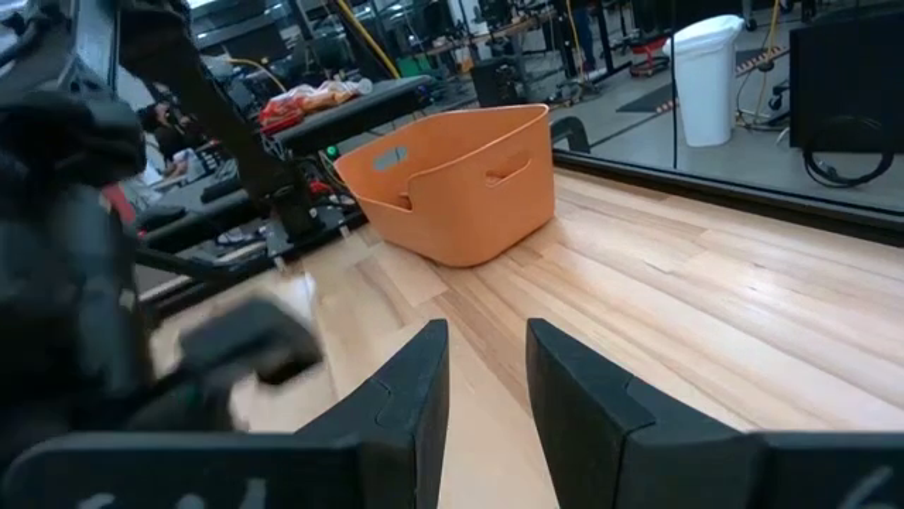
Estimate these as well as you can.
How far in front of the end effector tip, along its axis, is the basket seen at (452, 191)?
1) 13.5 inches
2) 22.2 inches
1

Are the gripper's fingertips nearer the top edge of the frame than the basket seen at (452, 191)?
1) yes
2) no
2

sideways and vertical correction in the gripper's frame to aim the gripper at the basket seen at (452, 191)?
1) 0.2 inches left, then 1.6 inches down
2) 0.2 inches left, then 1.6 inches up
1

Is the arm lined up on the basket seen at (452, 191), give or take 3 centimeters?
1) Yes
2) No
2

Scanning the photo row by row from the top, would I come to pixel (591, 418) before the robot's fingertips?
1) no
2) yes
1

